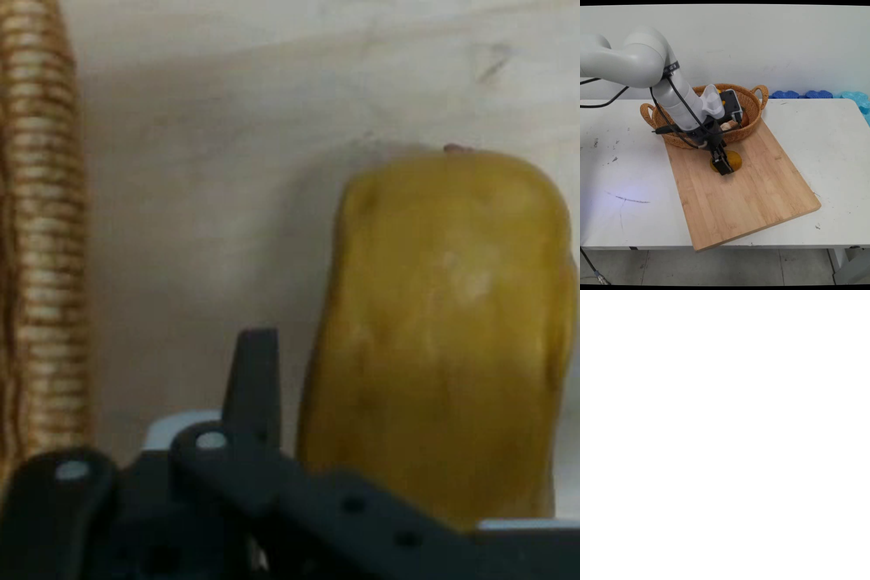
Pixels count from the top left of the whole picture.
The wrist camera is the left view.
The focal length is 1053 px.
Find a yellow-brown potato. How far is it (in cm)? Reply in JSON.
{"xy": [449, 325], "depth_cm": 20.2}
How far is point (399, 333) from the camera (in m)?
0.203
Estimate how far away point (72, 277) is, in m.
0.177
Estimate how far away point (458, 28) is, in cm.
25.0
